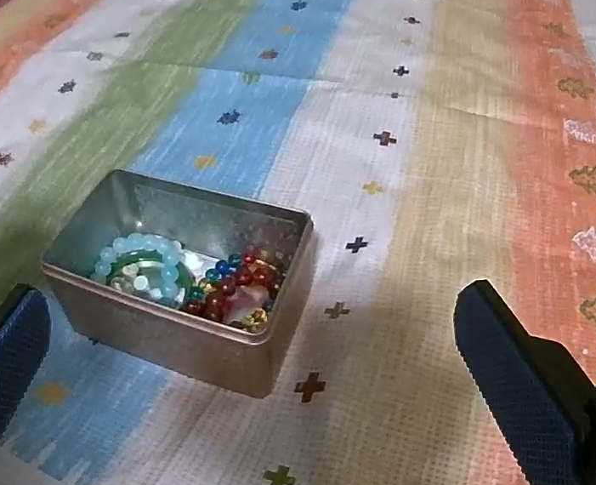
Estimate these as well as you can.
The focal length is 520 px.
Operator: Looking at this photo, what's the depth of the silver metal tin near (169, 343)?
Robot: 284 mm
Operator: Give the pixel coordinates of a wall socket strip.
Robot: Not found
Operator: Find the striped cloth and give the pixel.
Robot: (501, 105)
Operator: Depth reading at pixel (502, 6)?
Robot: 599 mm
